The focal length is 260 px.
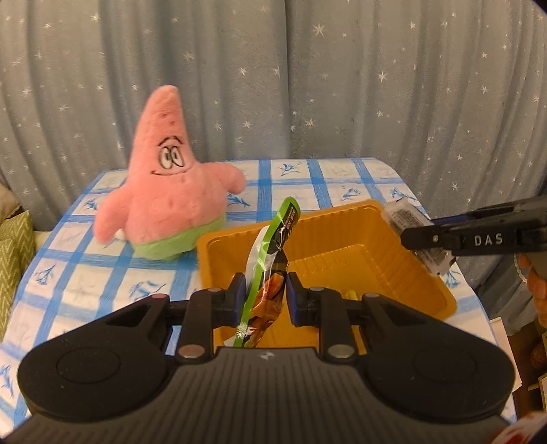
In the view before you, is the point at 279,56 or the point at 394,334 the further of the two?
the point at 279,56

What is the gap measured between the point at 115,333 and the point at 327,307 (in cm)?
7.2

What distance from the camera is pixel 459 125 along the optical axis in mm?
619

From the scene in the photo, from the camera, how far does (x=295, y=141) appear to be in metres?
0.681

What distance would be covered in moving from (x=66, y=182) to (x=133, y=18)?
59.2 centimetres

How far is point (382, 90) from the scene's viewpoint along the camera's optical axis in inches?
21.52

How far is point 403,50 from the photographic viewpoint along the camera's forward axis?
45.9 cm

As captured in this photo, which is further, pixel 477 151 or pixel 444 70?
pixel 477 151

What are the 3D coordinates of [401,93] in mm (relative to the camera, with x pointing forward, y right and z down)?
(536, 348, -318)

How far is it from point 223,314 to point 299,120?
631 millimetres

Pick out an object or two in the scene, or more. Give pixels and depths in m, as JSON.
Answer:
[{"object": "orange tray", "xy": [342, 249], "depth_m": 0.387}, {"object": "starry grey curtain", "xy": [274, 85], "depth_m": 0.498}, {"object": "blue-checked tablecloth", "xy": [102, 273], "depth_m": 0.358}, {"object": "pink starfish plush", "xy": [163, 208], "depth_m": 0.305}]

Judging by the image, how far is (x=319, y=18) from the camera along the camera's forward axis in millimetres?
460

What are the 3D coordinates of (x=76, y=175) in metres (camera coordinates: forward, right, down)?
(0.677, -0.643, -0.137)

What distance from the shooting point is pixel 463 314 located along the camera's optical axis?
275mm

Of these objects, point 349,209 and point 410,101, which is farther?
point 410,101

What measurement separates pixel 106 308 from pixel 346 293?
0.350 meters

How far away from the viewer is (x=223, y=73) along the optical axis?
52.2 centimetres

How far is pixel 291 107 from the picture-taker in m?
0.617
